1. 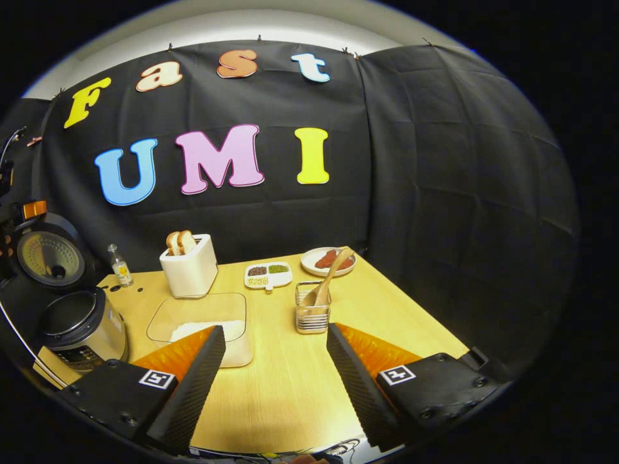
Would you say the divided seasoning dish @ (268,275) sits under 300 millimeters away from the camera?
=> no
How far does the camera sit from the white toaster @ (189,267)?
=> 502 millimeters
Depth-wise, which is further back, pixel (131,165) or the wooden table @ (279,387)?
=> pixel (131,165)
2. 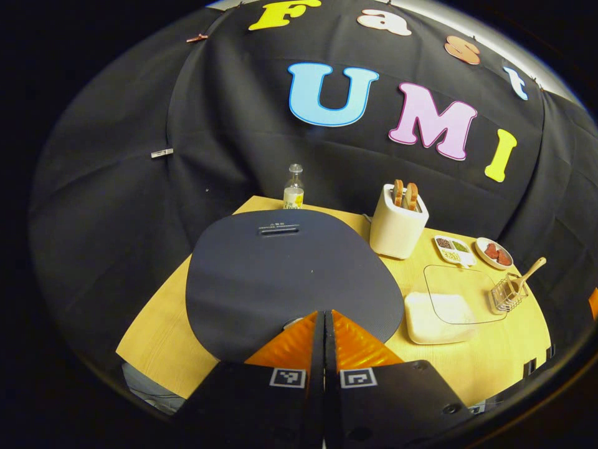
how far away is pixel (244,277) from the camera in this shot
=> 186 millimeters
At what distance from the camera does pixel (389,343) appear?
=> 279 millimeters
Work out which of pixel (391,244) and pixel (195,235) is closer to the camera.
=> pixel (391,244)
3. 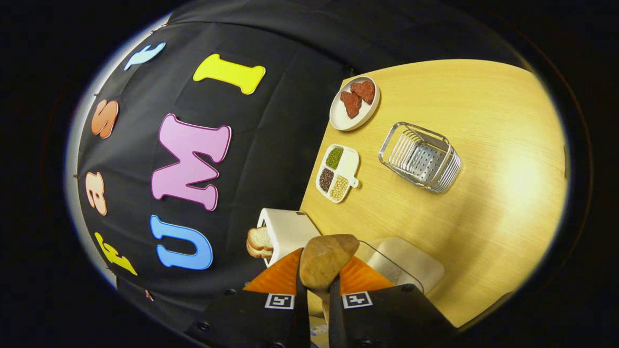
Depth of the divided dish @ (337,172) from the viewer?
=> 467 millimeters
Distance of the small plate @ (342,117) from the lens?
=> 508 millimeters
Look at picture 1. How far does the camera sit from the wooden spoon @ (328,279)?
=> 440 millimeters
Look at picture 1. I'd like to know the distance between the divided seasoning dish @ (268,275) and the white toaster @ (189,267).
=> 263 millimeters
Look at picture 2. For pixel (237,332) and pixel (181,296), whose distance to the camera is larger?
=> pixel (181,296)
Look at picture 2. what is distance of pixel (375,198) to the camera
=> 745 millimeters
